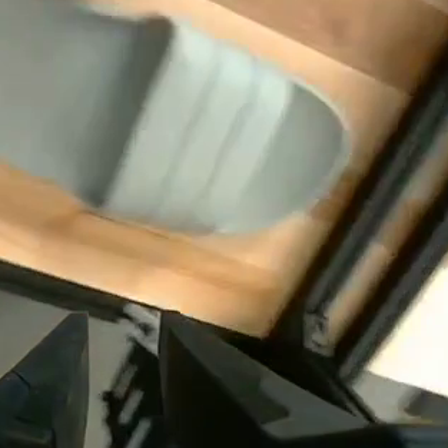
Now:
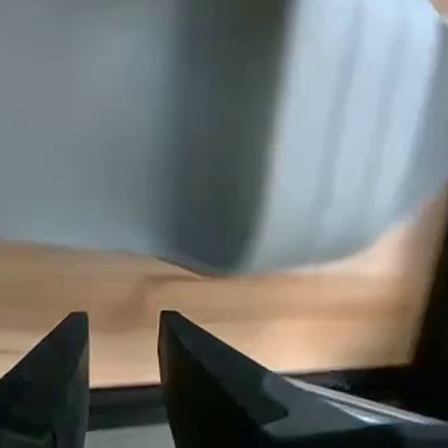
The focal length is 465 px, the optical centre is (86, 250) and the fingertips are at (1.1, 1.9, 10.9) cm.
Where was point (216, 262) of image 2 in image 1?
[97, 203]
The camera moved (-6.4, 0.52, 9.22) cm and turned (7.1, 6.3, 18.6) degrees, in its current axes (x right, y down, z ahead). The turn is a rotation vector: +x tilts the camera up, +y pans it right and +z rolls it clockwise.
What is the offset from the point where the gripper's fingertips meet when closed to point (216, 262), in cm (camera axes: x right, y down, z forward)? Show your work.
Same point in image 1: (97, 203)
Lens distortion: small
Corrected for the turn = (97, 203) rotated by (-7.1, -6.3, -18.6) degrees = (40, 267)
Shift in x = 40 − 216 = -176 px
Pixels from centre = 40 − 86 = -46 px
Depth = (focal length × move right − pixels from centre × move ahead) / shift = (465 × (-6.4) − (-46) × 9.22) / (-176) = (-2976 − (-424.12)) / (-176) = -2551.88 / (-176) = 14.5 cm
Right of the camera = (x − centre x) × depth / focal length = (216 − 86) × 14.5 / 465 = 4.1 cm
Down from the camera = (y − centre y) × depth / focal length = (262 − 250) × 14.5 / 465 = 0.4 cm
From the fingertips = (right, down, depth) − fingertips = (4.1, 0.4, 14.5) − (1.1, 1.9, 10.9) = (3.0, -1.5, 3.6) cm
Is that point where the fingertips would close? no
